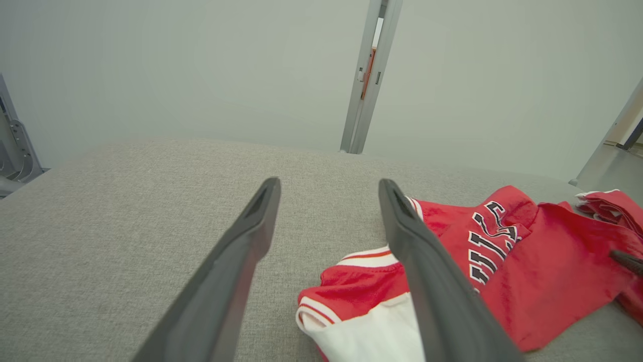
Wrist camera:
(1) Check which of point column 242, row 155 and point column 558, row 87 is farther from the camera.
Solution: point column 558, row 87
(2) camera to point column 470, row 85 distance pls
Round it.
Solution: 74 centimeters
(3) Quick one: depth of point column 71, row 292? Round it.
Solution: 18 centimeters
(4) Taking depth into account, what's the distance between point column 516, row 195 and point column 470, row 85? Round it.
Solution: 58 centimeters
